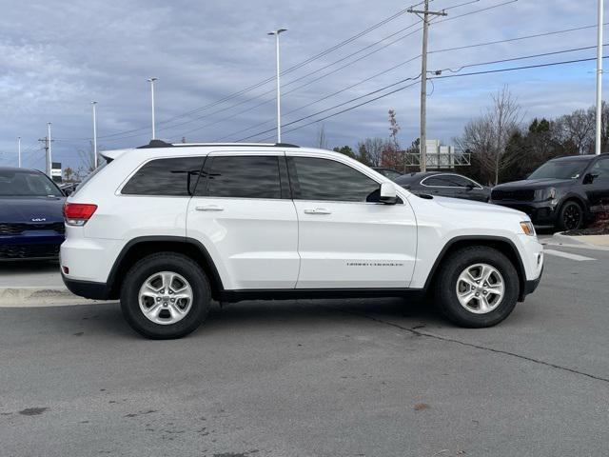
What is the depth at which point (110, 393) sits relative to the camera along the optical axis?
14.4 ft

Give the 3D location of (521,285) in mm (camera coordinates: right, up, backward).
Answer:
(2272, -592, -6164)

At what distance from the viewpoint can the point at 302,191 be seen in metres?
5.84

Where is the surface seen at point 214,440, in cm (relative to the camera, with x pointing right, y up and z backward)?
(-55, -130, -361)

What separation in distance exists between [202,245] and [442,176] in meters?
12.3

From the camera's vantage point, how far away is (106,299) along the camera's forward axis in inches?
224

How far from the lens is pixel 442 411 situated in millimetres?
3996

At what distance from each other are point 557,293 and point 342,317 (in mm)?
3182

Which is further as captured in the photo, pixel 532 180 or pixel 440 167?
pixel 440 167

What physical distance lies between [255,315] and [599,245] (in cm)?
888

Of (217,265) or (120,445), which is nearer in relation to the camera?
(120,445)

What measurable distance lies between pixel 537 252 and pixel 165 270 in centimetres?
381

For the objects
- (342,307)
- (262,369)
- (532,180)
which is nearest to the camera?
(262,369)

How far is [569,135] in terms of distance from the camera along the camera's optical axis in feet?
220

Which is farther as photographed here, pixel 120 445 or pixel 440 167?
pixel 440 167

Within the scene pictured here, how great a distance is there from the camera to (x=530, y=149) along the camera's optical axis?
62.1 metres

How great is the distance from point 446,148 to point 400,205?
181 feet

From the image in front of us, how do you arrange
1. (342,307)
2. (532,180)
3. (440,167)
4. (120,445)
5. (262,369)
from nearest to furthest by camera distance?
(120,445)
(262,369)
(342,307)
(532,180)
(440,167)

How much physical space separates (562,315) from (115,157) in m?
5.14

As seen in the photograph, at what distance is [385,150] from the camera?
5638 cm

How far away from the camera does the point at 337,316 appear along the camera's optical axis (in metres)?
6.73

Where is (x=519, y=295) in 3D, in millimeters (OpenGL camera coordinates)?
(2248, -703, -6180)

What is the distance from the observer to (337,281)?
5.79m
